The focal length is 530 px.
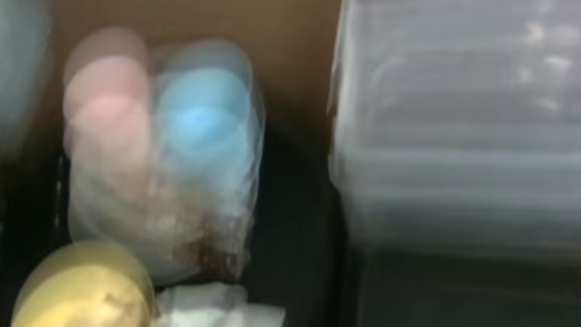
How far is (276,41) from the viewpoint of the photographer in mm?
553

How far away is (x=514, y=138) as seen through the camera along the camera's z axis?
1.349 ft

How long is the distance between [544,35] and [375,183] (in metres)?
0.206

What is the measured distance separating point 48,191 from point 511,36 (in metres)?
0.455

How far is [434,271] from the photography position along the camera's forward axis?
0.418 m

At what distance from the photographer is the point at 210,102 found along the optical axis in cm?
42.9

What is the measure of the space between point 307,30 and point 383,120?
16.2 centimetres

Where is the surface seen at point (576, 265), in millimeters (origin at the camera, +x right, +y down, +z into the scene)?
(206, 75, 406)

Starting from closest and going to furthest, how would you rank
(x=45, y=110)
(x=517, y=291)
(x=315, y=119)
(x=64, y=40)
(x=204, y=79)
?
(x=517, y=291)
(x=204, y=79)
(x=315, y=119)
(x=45, y=110)
(x=64, y=40)

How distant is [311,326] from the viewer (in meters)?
0.408

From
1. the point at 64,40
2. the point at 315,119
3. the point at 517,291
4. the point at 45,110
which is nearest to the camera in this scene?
the point at 517,291

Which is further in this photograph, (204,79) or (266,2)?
(266,2)

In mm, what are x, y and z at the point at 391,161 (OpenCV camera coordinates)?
(80, -1, 443)

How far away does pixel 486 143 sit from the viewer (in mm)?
416

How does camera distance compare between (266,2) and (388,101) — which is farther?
(266,2)

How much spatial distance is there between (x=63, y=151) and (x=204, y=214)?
0.572 feet

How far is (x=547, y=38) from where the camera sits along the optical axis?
1.651 ft

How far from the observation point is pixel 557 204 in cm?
41.6

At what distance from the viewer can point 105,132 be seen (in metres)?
0.442

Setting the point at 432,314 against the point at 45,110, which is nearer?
the point at 432,314

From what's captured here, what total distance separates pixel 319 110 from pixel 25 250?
30.5 centimetres

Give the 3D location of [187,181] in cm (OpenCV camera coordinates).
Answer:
(-9.4, 1.7, 47.9)

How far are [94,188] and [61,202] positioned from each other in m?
0.036
